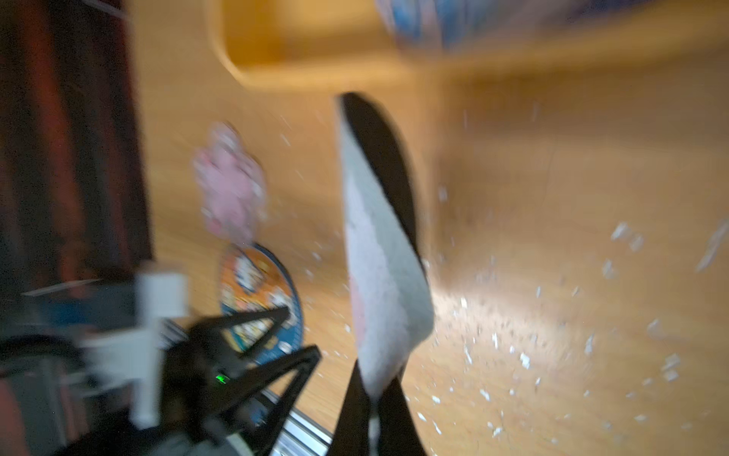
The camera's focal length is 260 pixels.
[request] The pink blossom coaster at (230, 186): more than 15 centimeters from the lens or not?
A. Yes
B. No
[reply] A.
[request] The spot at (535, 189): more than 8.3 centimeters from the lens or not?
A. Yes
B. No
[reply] A.
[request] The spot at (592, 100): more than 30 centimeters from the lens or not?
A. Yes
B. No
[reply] B.
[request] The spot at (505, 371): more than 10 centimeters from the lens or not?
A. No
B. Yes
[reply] B.
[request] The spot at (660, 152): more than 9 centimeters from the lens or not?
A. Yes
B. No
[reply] A.
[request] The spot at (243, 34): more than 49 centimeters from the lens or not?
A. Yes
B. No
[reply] B.
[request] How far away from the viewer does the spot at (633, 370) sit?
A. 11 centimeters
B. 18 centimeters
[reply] B.
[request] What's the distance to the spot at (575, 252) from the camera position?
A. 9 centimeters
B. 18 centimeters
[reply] B.
